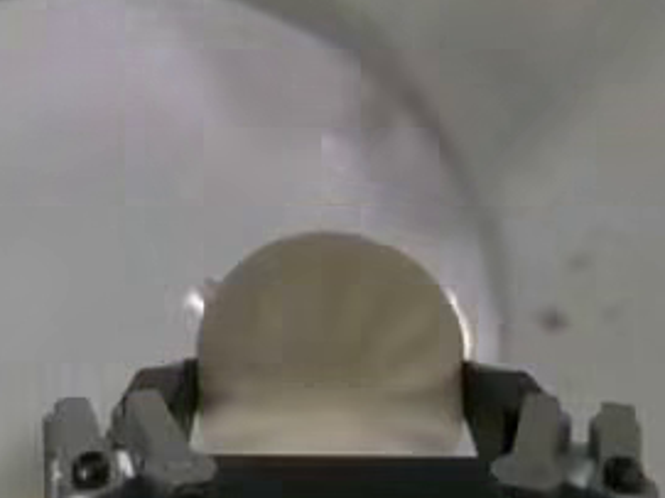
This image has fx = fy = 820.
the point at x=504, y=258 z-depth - 39.2 centimetres
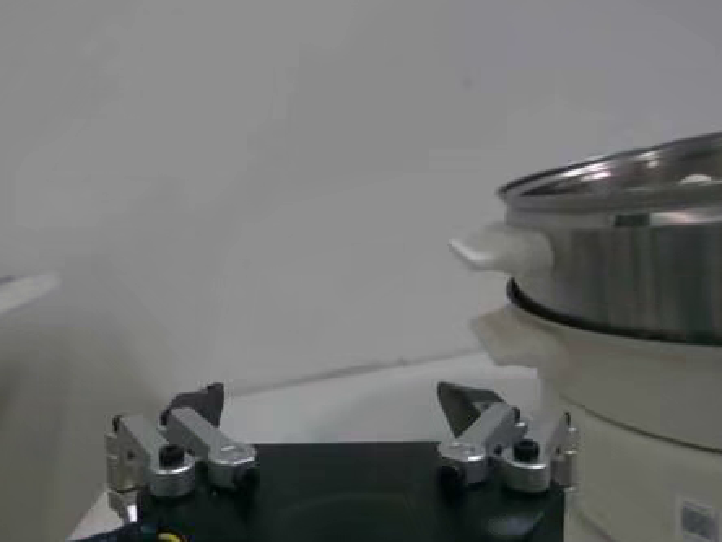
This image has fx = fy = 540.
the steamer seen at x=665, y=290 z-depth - 25.4 centimetres
